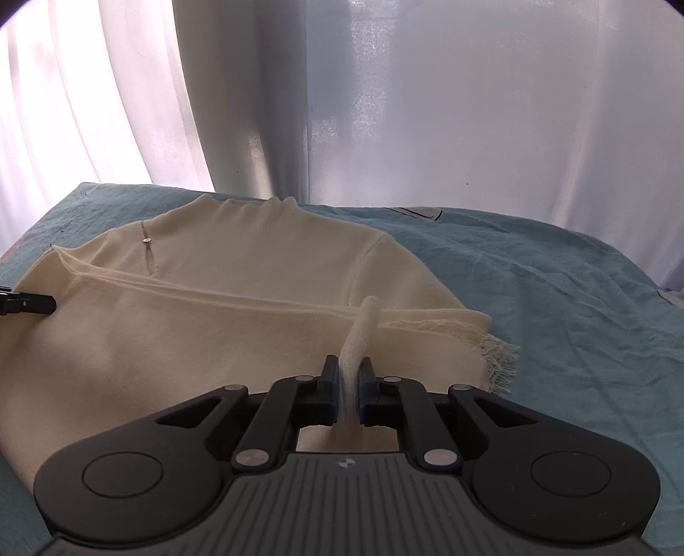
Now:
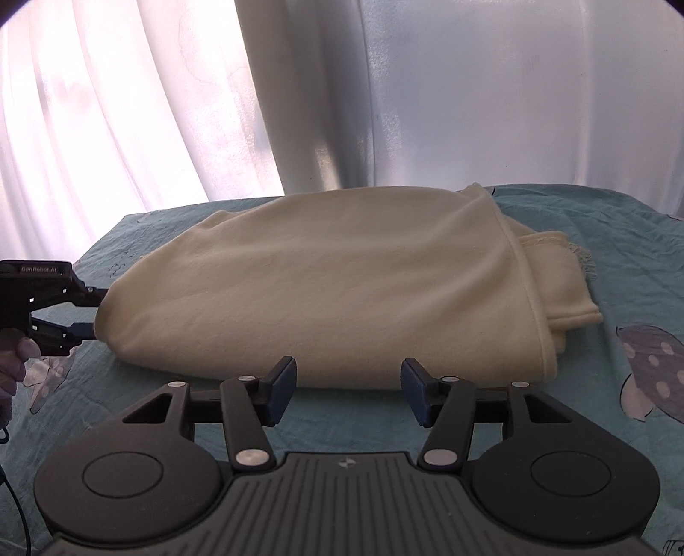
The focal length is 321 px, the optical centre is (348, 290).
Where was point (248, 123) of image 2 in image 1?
[182, 105]
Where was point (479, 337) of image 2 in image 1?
hidden
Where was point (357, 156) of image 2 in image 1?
[290, 151]
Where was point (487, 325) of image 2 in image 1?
hidden
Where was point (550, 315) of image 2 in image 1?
hidden
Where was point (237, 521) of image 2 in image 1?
on the gripper
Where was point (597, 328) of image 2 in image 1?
hidden
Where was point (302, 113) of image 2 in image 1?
[231, 100]
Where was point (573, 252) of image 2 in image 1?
[484, 352]
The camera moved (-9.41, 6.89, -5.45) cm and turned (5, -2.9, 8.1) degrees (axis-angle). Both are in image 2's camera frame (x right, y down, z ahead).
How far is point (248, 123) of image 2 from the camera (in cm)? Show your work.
Same point in image 1: (182, 105)
Lens distortion: too large to triangulate
Estimated depth ≈ 45.1 cm
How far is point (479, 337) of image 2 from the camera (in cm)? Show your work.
Same point in image 1: hidden, so can't triangulate
Estimated depth ≈ 17.4 cm
